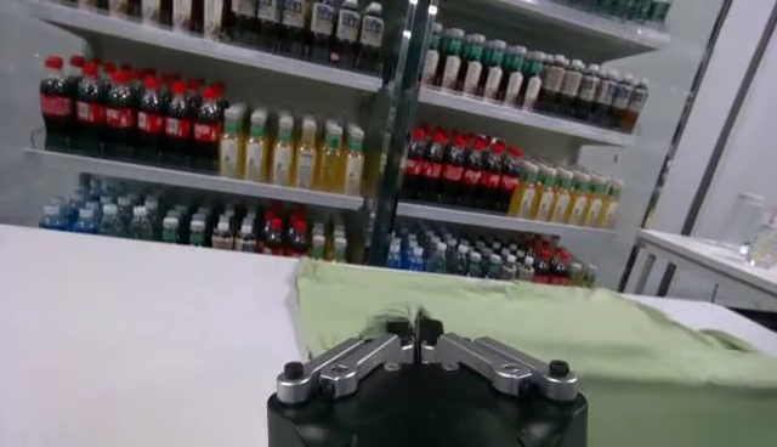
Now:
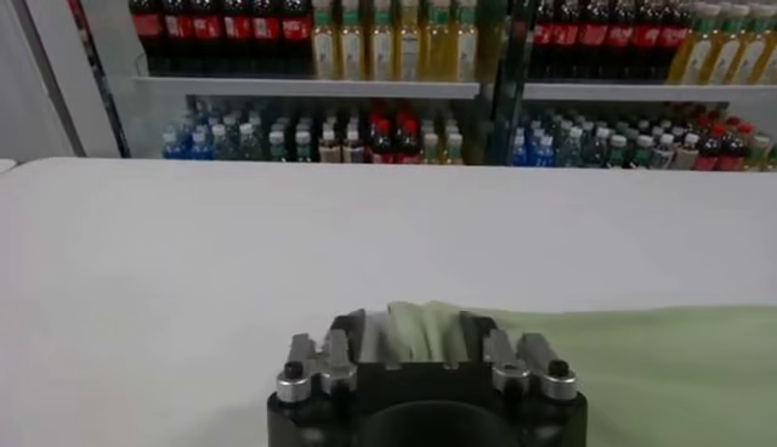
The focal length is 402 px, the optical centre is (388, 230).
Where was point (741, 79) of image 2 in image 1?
[557, 219]
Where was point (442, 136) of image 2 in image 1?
[330, 238]
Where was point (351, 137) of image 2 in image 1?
[244, 231]
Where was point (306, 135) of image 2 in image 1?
[201, 224]
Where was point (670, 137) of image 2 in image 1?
[514, 258]
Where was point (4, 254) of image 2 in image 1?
out of view
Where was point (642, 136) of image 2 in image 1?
[493, 255]
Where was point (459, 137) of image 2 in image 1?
[344, 241]
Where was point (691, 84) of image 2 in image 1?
[525, 218]
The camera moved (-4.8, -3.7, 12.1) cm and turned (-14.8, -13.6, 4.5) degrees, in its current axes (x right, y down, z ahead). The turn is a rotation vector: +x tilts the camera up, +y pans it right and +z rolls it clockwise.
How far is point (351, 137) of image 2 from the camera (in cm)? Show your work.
In image 1: (244, 231)
Lens distortion: small
With the camera's turn undone = (244, 231) rotated by (14.8, 13.6, -4.5) degrees = (339, 135)
Shift in x = 339 - 351 = -12 px
Pixels from centre = 339 - 388 = -49 px
Depth = (focal length · move right - pixels from centre · move ahead) / shift = (402 · (-4.8) - (-49) · 12.1) / (-12) = (-1929.6 - (-592.9)) / (-12) = -1336.7 / (-12) = 111.4 cm
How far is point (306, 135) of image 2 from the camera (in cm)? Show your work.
In image 1: (201, 224)
Lens distortion: small
With the camera's turn undone = (201, 224) rotated by (14.8, 13.6, -4.5) degrees = (300, 132)
Shift in x = 300 - 306 = -6 px, too small to triangulate
Depth ≈ 112.5 cm
